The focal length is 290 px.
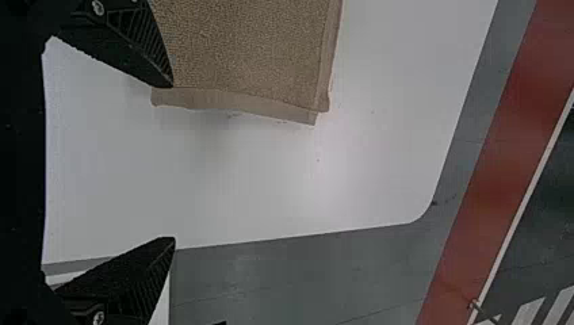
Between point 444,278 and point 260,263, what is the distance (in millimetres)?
1667

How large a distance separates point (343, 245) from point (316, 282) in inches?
9.94

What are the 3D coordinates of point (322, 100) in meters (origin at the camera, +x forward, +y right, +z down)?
(0.299, 0.032, -0.061)

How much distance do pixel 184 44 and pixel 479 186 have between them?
2337mm

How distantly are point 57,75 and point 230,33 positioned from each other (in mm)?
130

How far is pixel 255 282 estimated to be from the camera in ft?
4.684

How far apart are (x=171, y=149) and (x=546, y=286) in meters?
4.491

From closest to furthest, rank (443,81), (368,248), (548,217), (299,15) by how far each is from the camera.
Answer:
1. (299,15)
2. (443,81)
3. (368,248)
4. (548,217)

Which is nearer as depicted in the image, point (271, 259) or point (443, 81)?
point (443, 81)

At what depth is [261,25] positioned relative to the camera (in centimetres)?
25.4

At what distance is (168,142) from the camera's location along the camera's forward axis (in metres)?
0.255

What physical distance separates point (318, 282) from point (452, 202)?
108.0 cm

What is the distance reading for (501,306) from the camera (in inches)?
116.44

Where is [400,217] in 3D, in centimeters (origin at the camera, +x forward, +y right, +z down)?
(43.0, 15.9, 8.2)

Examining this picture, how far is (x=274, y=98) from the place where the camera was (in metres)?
0.280

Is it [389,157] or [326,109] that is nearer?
[326,109]

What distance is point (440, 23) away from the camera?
34.3cm

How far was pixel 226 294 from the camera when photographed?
1373 mm

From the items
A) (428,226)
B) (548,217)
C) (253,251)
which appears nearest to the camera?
(253,251)

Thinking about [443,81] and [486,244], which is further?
[486,244]

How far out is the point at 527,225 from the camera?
258.1cm

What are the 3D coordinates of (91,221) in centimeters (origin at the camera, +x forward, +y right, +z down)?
(24.8, -17.0, 5.1)

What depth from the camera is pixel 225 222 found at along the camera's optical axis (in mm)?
306
